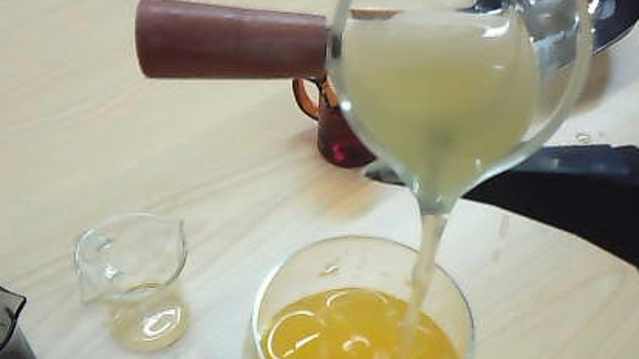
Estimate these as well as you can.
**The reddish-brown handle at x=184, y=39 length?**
Around 44 mm, longest side.

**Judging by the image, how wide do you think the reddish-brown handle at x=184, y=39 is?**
I'd say 16 mm.

